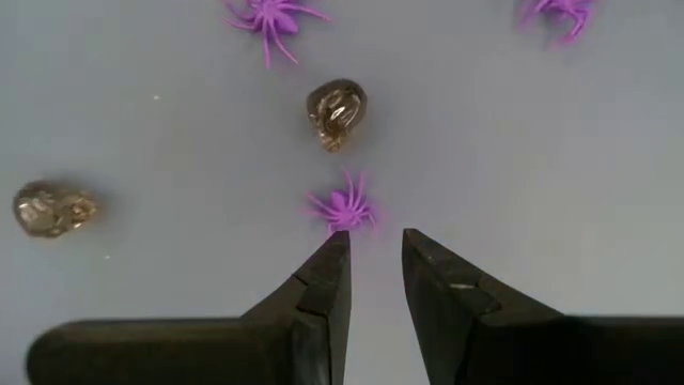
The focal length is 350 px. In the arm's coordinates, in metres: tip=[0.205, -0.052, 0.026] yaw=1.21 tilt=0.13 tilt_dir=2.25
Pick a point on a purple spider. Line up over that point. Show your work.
Purple spider: pixel (347, 210)
Where the gripper would land: (361, 220)
Error right in the image ≈ -0.005 m
Error up in the image ≈ 0.005 m
Image right, in the arm's axes = (cos(yaw), sin(yaw)) = (cos(1.21), sin(1.21)) = (0.353, 0.936)
Image up, in the arm's axes = (-sin(yaw), cos(yaw)) = (-0.936, 0.353)
Move = error right * image right + error up * image up = -0.005 * (0.353, 0.936) + 0.005 * (-0.936, 0.353) = (-0.006, -0.003) m
New position = tip + move = (0.205, -0.052) + (-0.006, -0.003) = (0.199, -0.055) m
Distance to move = sqrt((-0.006)^2 + (-0.003)^2) = 0.007 m
Lined up before the move (within 0.02 m)? 0.007 < 0.02, so yes
